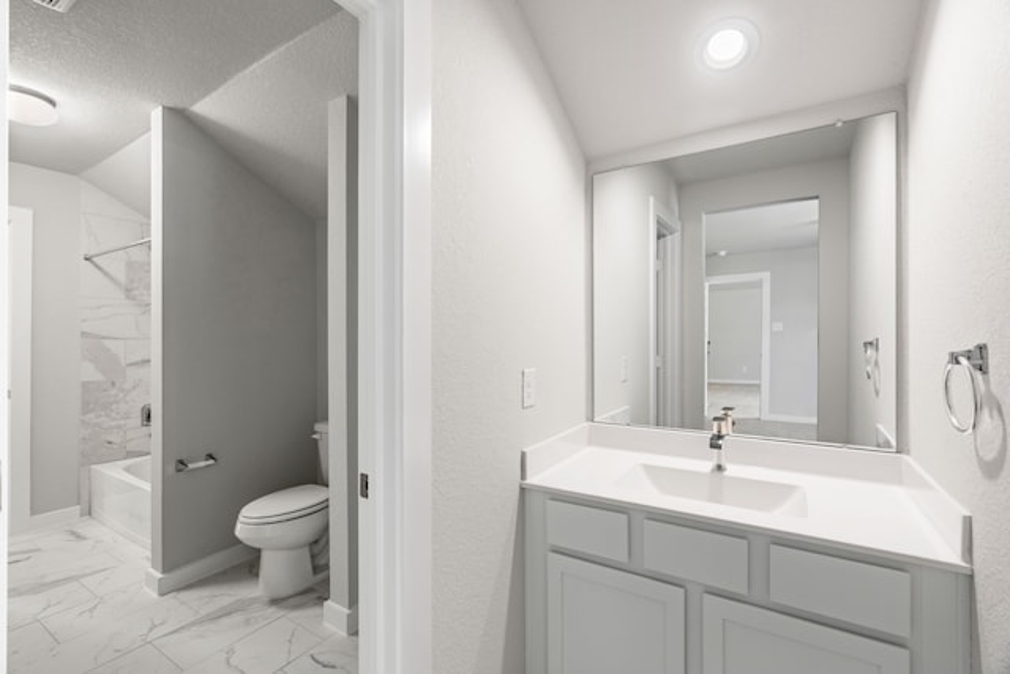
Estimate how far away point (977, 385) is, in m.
0.845
